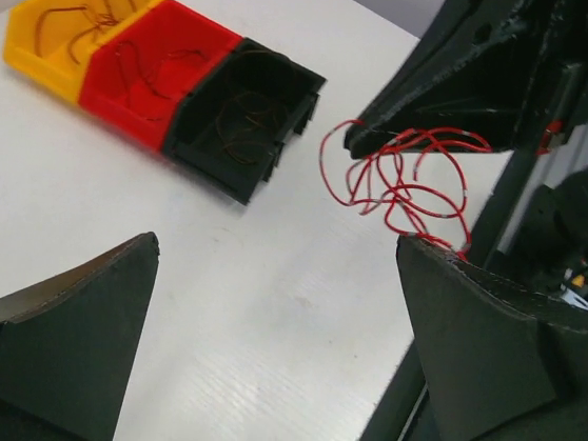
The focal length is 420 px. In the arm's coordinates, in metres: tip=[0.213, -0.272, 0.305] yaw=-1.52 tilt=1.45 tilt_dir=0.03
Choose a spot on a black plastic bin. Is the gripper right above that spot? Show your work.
Black plastic bin: pixel (232, 125)
Going straight down, the gripper lands at: (235, 372)
Error right in the image ≈ -0.021 m
Error up in the image ≈ 0.297 m
Image right, in the arm's axes = (cos(yaw), sin(yaw)) = (cos(-1.52), sin(-1.52)) = (0.051, -0.999)
Image up, in the arm's axes = (-sin(yaw), cos(yaw)) = (0.999, 0.051)
Move = error right · image right + error up · image up = -0.021 · (0.051, -0.999) + 0.297 · (0.999, 0.051) = (0.296, 0.036) m
Target = tip + move = (0.213, -0.272) + (0.296, 0.036) = (0.509, -0.236) m
Length of the move = √(0.296² + 0.036²) = 0.298 m
Lined up (within 0.02 m)? 0.298 ≥ 0.02, so no
